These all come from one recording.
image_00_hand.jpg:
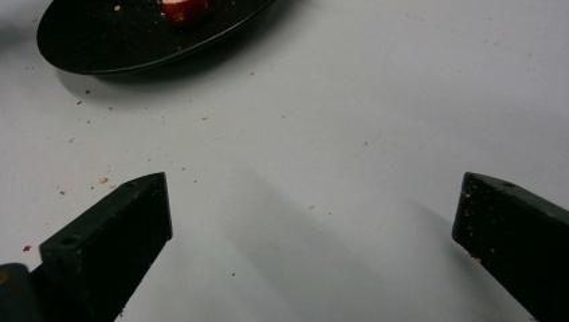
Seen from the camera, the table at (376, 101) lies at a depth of 5.6 inches.
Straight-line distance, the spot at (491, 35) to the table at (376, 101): 2.9 inches.
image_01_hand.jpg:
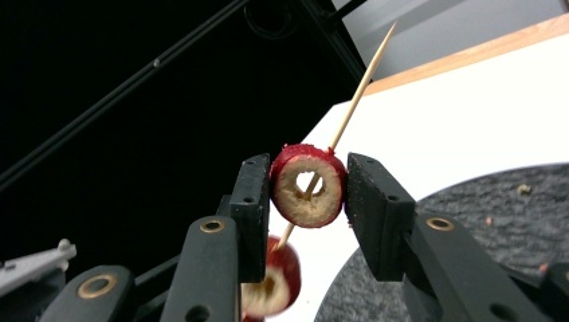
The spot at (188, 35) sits 47.8 inches from the camera.
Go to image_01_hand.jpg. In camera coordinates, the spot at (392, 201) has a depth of 2.6 inches.
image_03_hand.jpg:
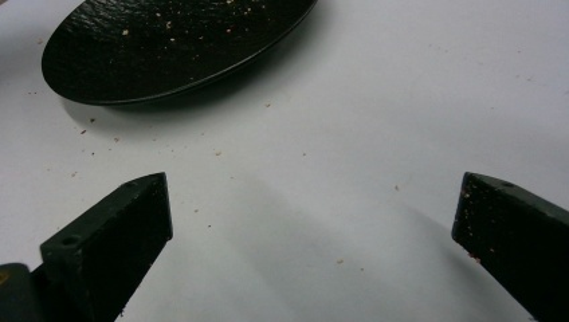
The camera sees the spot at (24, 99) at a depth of 8.6 inches.
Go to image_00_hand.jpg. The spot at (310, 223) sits 4.6 inches from the camera.
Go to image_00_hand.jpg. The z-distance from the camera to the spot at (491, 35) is 5.9 inches.
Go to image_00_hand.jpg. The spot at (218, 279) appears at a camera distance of 4.4 inches.
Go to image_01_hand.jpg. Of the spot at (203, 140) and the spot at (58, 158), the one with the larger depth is the spot at (203, 140).
